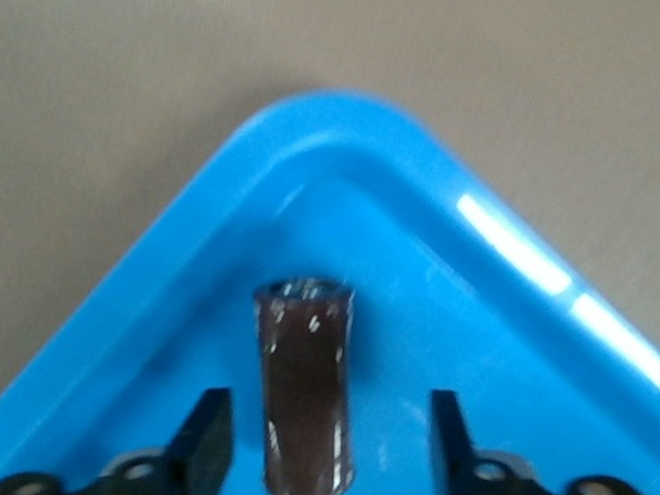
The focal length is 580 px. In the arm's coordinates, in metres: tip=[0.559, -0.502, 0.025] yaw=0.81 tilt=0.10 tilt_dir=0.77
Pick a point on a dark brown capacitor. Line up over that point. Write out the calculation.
Dark brown capacitor: pixel (304, 389)
Spot straight below the gripper: (329, 438)
Error right in the image ≈ -0.007 m
Error up in the image ≈ 0.019 m
Image right, in the arm's axes = (cos(yaw), sin(yaw)) = (cos(0.81), sin(0.81)) = (0.689, 0.724)
Image up, in the arm's axes = (-sin(yaw), cos(yaw)) = (-0.724, 0.689)
Move = error right × image right + error up × image up = -0.007 × (0.689, 0.724) + 0.019 × (-0.724, 0.689) = (-0.019, 0.008) m
New position = tip + move = (0.559, -0.502) + (-0.019, 0.008) = (0.540, -0.494) m
Distance to move = √((-0.019)² + 0.008²) = 0.021 m
Lined up before moving (within 0.02 m)? 0.021 ≥ 0.02, so no
